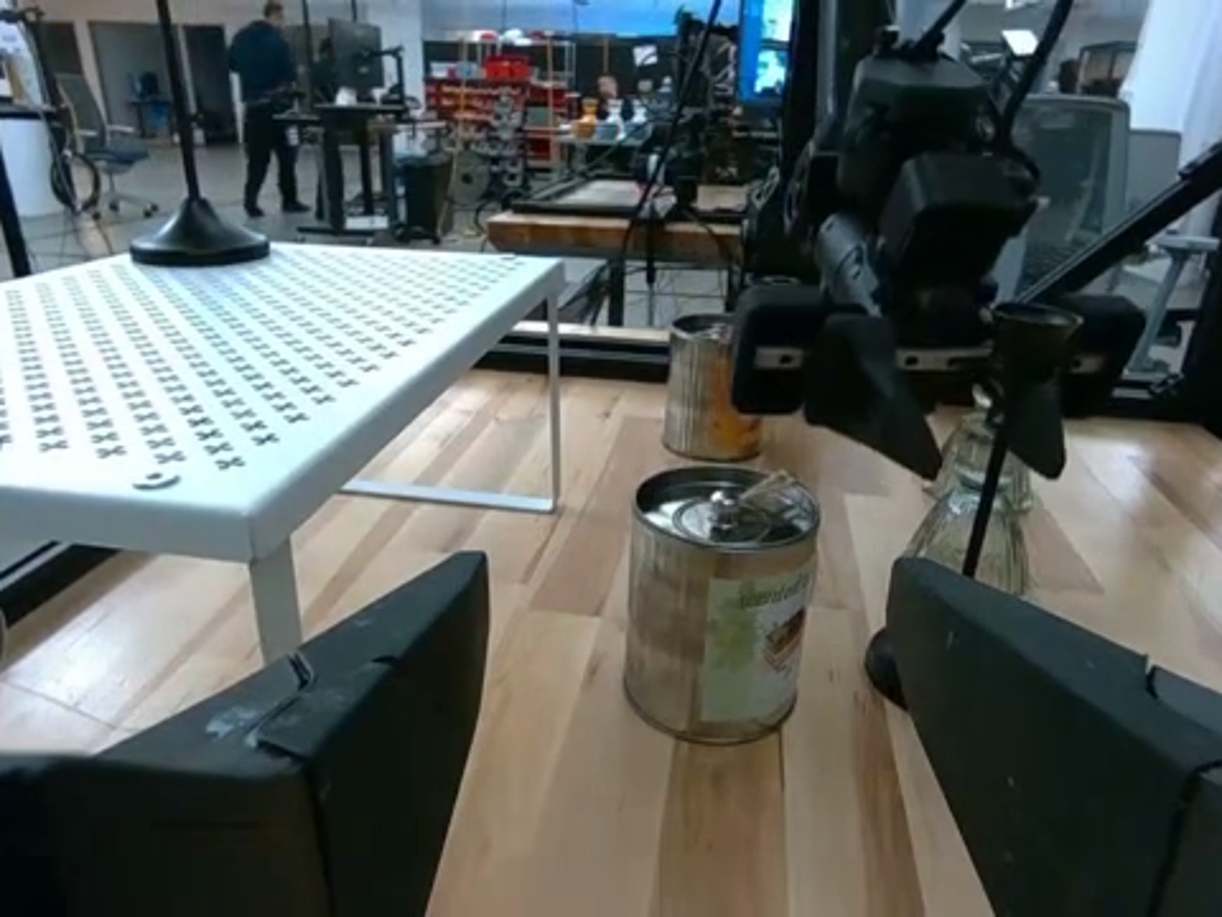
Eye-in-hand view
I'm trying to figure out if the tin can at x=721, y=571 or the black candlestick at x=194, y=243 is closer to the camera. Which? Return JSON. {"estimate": "tin can"}
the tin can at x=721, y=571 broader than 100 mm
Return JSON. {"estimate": false}
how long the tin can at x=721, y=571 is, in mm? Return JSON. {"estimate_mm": 112}
